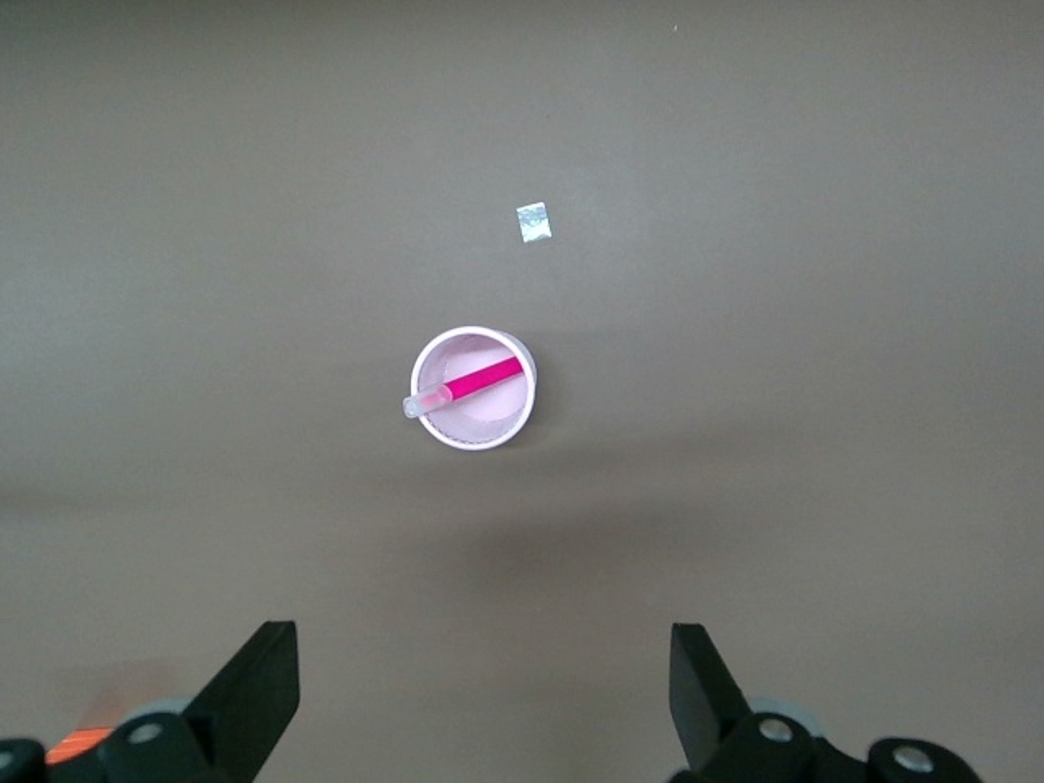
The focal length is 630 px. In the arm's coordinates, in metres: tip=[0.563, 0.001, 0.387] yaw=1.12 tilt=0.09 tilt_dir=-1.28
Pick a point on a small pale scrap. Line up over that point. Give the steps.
Small pale scrap: pixel (534, 224)
Spot straight below the gripper: (546, 402)
Error right in the picture ≈ -0.007 m
Error up in the picture ≈ 0.151 m
Picture right, in the arm's axes = (cos(yaw), sin(yaw)) = (cos(1.12), sin(1.12)) = (0.436, 0.900)
Picture up, in the arm's axes = (-sin(yaw), cos(yaw)) = (-0.900, 0.436)
Move = error right × picture right + error up × picture up = -0.007 × (0.436, 0.900) + 0.151 × (-0.900, 0.436) = (-0.139, 0.060) m
Target = tip + move = (0.563, 0.001) + (-0.139, 0.060) = (0.424, 0.061) m
Distance to move = √((-0.139)² + 0.060²) = 0.151 m
Lined up before moving (within 0.02 m)? 0.151 ≥ 0.02, so no
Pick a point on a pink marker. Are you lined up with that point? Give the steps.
Pink marker: pixel (447, 392)
Spot straight below the gripper: (546, 402)
Error right in the picture ≈ -0.079 m
Error up in the picture ≈ 0.015 m
Picture right, in the arm's axes = (cos(yaw), sin(yaw)) = (cos(1.12), sin(1.12)) = (0.436, 0.900)
Picture up, in the arm's axes = (-sin(yaw), cos(yaw)) = (-0.900, 0.436)
Move = error right × picture right + error up × picture up = -0.079 × (0.436, 0.900) + 0.015 × (-0.900, 0.436) = (-0.048, -0.065) m
Target = tip + move = (0.563, 0.001) + (-0.048, -0.065) = (0.515, -0.064) m
Distance to move = √((-0.048)² + (-0.065)²) = 0.081 m
Lined up (within 0.02 m)? 0.081 ≥ 0.02, so no
